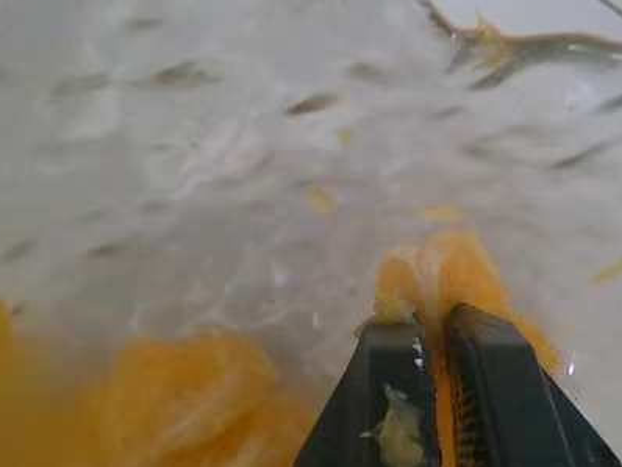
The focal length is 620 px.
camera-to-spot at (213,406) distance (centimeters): 9.1
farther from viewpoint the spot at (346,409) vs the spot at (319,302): spot at (319,302)
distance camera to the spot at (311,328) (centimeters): 10.4
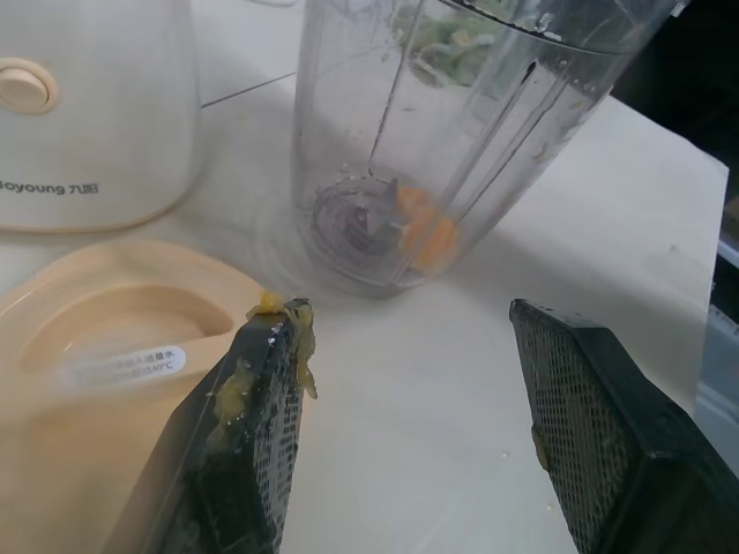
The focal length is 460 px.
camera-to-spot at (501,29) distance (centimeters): 12.0
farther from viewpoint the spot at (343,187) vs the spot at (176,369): spot at (343,187)
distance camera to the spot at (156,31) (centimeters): 18.6
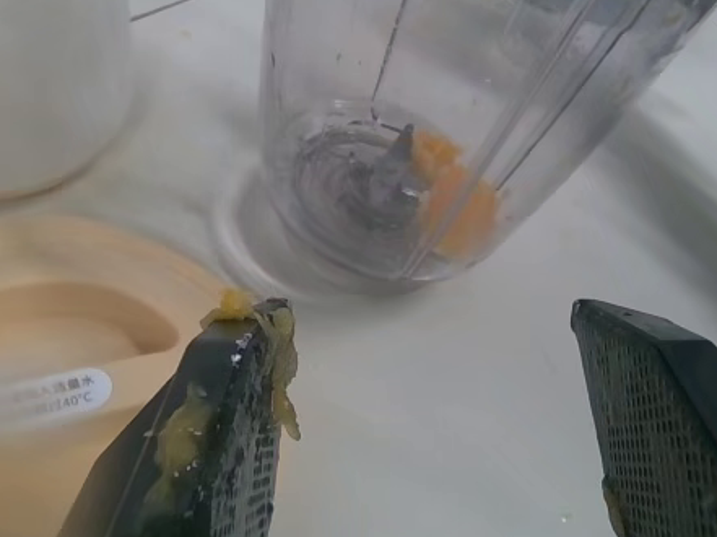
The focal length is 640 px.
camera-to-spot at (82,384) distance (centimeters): 16.0
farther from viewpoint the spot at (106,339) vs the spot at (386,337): spot at (386,337)
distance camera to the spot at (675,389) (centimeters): 6.9
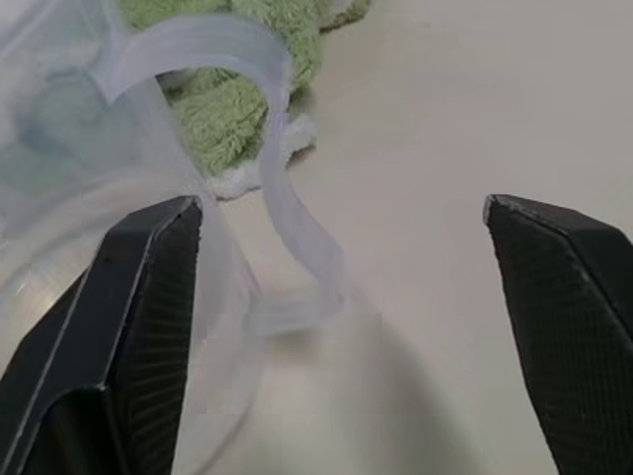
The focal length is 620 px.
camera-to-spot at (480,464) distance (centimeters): 12.5
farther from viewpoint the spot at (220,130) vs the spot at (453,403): spot at (220,130)
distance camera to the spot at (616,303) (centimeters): 6.7
